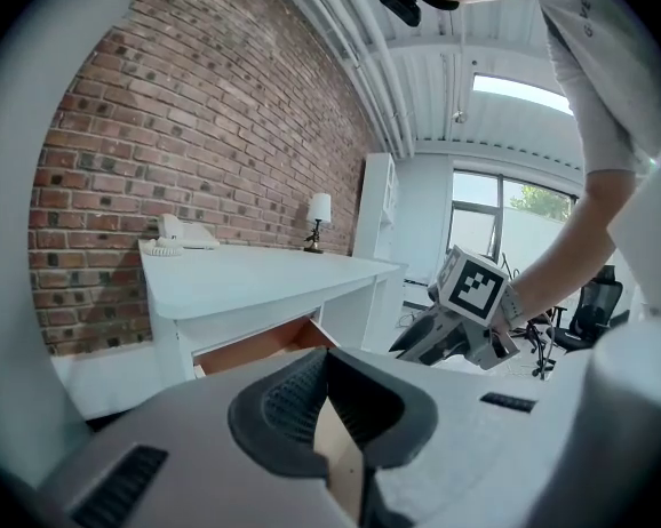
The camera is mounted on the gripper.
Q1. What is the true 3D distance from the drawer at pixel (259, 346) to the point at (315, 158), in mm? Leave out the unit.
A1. 1215

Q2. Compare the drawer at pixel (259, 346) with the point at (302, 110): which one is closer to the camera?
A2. drawer at pixel (259, 346)

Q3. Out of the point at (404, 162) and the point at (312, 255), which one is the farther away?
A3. point at (404, 162)

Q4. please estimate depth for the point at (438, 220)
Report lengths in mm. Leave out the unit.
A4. 2548

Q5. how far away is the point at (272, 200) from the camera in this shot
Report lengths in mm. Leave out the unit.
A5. 881

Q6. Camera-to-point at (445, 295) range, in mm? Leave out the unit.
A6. 173

